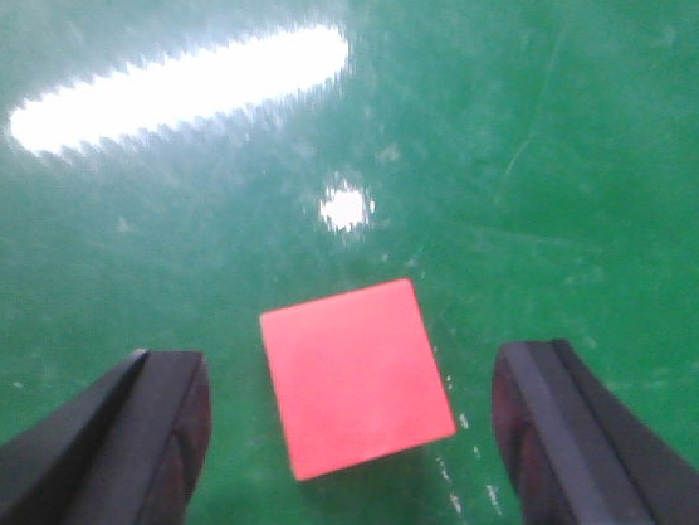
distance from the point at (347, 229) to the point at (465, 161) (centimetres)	5
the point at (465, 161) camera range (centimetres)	20
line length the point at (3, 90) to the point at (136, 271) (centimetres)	7
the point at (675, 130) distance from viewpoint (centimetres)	21
